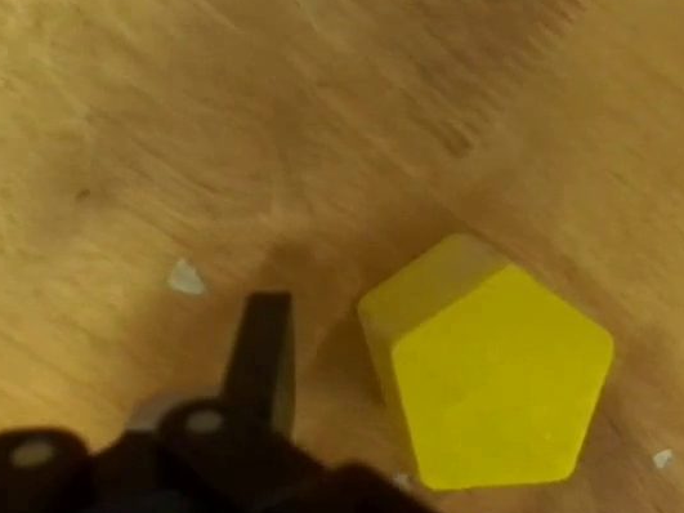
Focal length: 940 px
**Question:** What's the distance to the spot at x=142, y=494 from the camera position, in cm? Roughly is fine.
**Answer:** The camera is 11 cm from the spot at x=142, y=494.

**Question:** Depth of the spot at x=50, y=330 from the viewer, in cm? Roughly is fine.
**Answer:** 18 cm.

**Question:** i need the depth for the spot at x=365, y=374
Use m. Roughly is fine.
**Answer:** 0.19 m.

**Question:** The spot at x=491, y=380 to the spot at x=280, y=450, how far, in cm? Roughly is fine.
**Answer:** Looks like 5 cm.

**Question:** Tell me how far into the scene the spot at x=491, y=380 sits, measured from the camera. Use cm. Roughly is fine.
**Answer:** About 15 cm from the camera.

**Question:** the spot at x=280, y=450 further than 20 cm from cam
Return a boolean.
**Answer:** false

